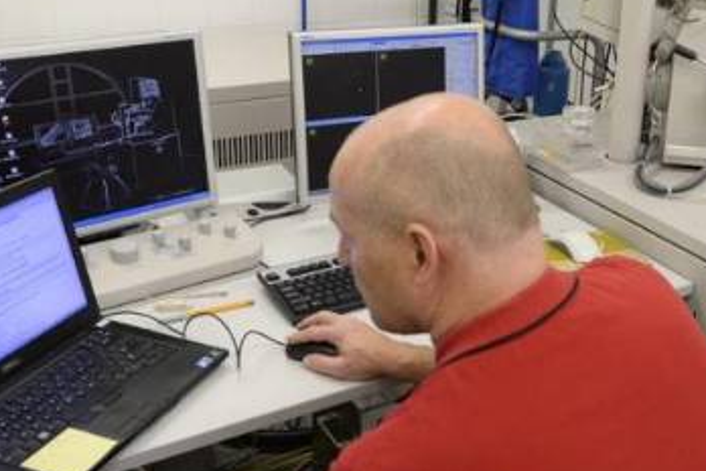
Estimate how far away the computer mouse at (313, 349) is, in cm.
149.6
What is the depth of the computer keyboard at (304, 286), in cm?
168.3
